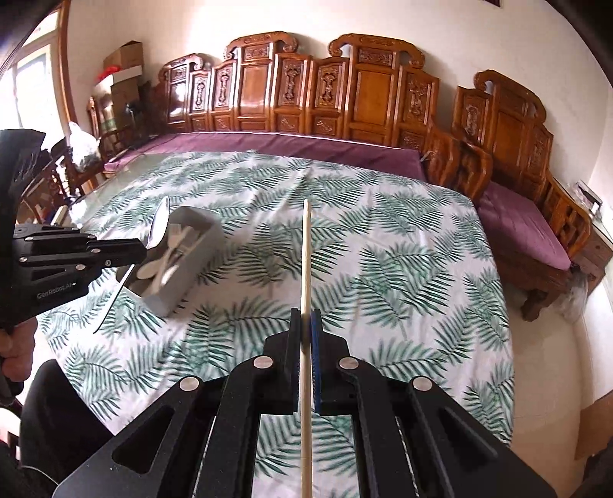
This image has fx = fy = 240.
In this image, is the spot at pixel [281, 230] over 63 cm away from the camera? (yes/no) No
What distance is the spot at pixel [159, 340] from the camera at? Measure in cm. Close to 28.8 cm.
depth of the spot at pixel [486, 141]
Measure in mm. Somewhere near 871 mm.
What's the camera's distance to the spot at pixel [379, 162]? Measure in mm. Somewhere near 947 mm.
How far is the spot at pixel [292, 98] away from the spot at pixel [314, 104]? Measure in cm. They're about 13.6 cm apart.
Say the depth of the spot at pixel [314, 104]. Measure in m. Maybe 1.117 m.
